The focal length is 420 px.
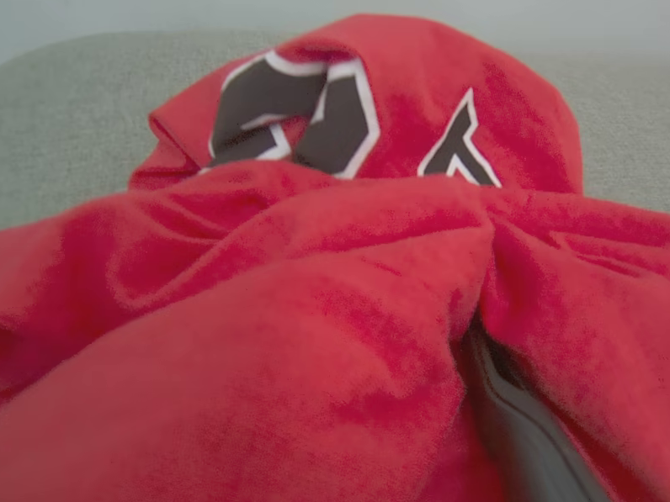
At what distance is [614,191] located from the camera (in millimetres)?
154

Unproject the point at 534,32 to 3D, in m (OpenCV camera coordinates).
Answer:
(0.184, -0.204, 0.381)

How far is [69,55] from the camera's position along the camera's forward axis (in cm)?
21.9

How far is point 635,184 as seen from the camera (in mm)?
155

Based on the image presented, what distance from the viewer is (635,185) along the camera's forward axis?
0.154m

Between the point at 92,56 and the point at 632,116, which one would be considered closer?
the point at 632,116

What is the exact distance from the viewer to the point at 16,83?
21.0 cm

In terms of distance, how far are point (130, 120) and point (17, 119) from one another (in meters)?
0.057

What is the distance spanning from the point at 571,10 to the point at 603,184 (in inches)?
11.85

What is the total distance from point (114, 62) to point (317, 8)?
0.674ft

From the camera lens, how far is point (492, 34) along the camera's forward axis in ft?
1.258

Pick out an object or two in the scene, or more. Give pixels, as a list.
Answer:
- clothing (321, 319)

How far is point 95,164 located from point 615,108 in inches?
8.75

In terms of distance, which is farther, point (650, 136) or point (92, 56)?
point (92, 56)

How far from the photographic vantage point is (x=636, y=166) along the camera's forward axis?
160mm

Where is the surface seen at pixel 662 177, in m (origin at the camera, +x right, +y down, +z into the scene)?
(0.136, -0.032, 0.158)

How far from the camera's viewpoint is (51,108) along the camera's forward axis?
19.5cm
